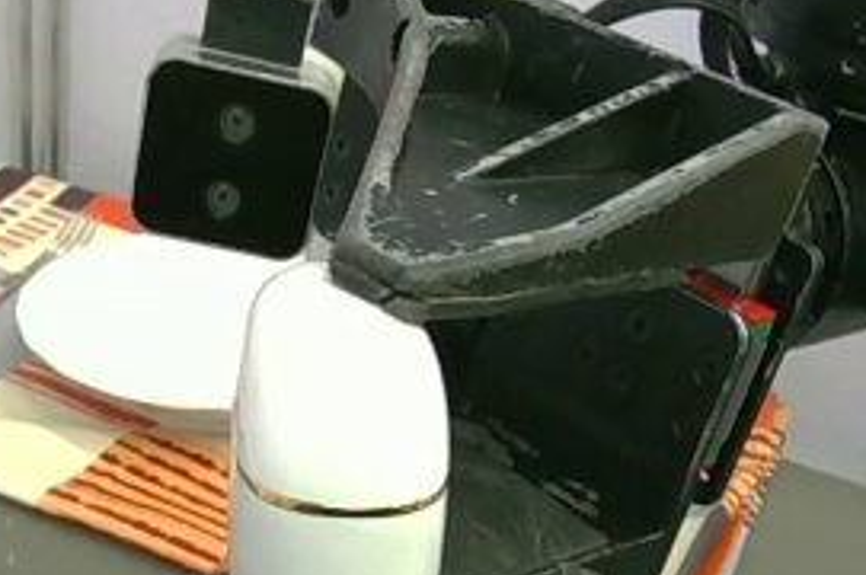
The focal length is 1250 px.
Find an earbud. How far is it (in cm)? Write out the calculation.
Pixel: (340, 490)
Edge pixels: (235, 480), (446, 488)
Size in pixels = √((446 - 235)² + (488 - 480)²) = 211 px
Actual size ≈ 2.2 cm
Depth = focal length · actual size / size in pixels = 1250 · 2.2 / 211 = 13.0 cm
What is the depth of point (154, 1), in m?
0.840
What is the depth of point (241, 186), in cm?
28.1
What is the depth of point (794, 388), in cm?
75.9
